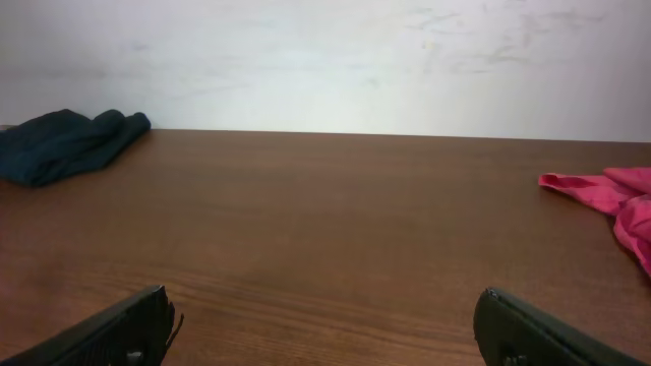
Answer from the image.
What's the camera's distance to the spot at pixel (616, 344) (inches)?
9.8 in
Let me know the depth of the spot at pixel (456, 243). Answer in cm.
35.7 cm
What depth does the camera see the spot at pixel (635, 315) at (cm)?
26.9 cm
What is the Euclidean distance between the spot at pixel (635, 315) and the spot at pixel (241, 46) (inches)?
24.7 in
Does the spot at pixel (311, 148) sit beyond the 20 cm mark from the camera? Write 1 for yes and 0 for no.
1
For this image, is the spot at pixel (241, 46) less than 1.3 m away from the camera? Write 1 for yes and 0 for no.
1
